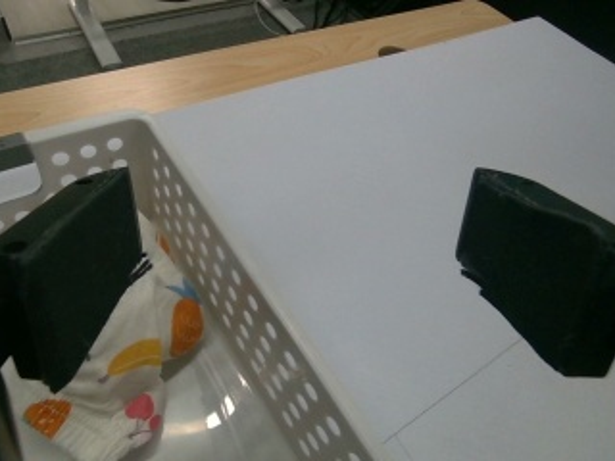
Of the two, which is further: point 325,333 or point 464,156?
point 464,156

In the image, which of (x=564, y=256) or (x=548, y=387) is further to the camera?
(x=548, y=387)

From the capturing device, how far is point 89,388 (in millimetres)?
168

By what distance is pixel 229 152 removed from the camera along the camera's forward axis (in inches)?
13.21

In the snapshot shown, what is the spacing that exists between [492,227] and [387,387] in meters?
0.181

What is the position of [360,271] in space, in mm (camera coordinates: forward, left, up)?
(293, -36, -29)

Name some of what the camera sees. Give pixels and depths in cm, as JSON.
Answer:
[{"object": "basket", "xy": [246, 289], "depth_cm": 18.6}]

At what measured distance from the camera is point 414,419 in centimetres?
24.2

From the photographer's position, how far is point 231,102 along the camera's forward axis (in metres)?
0.373

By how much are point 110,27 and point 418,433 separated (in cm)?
177.7

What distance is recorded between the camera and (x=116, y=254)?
0.293 feet

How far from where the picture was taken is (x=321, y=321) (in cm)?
26.5

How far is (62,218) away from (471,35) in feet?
1.894

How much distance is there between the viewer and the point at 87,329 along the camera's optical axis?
0.078m

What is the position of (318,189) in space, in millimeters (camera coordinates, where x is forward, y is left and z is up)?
(332, -7, 33)

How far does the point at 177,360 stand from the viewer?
0.747 feet

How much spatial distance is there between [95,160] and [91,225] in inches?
6.58

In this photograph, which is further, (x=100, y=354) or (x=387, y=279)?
(x=387, y=279)
